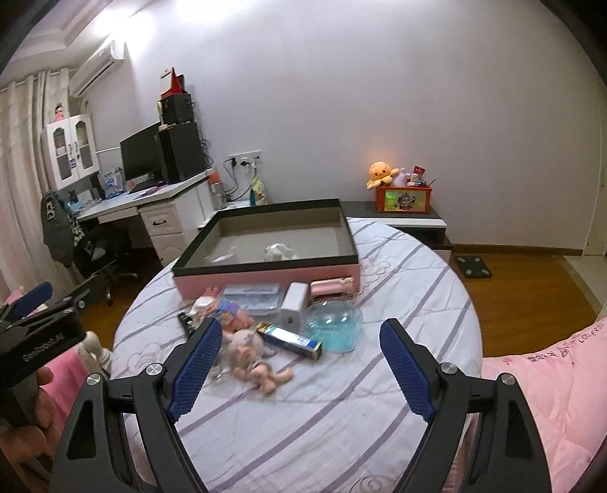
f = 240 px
Query: Guess how far the spot at x=389, y=149 is from the lens.
A) 1.33 m
B) 2.36 m
Result: A
Query: camera to the spot at x=150, y=107 distance pls
A) 1.34 m
B) 2.50 m
Result: A
Query: Work out how far the spot at x=443, y=147 is from the camera's viewpoint.
A) 1.24 m
B) 0.83 m
Result: A
